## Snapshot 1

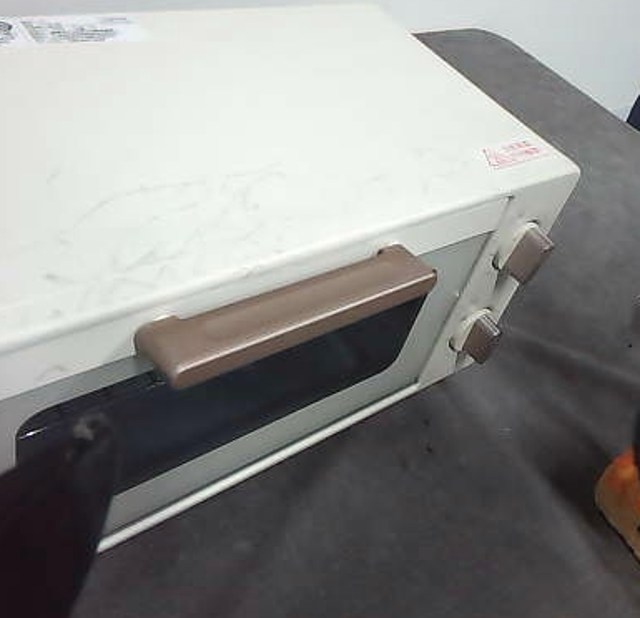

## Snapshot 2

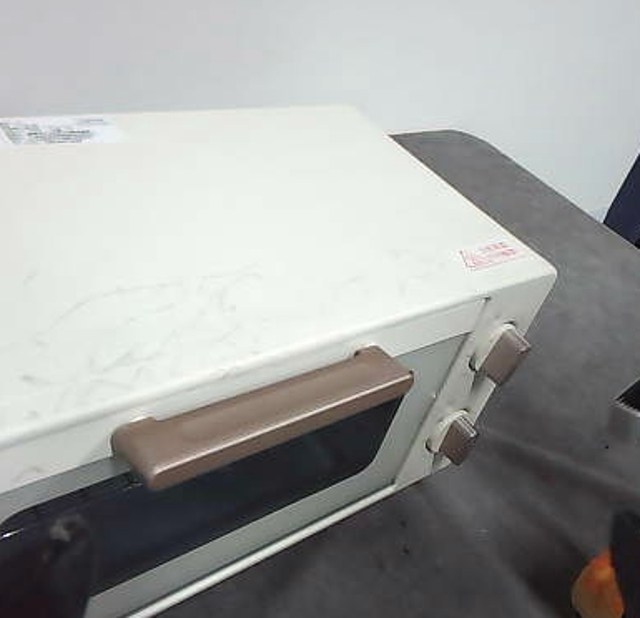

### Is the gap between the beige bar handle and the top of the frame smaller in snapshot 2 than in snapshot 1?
no

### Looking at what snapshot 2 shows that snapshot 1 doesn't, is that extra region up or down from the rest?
up

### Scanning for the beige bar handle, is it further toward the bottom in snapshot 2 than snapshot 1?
yes

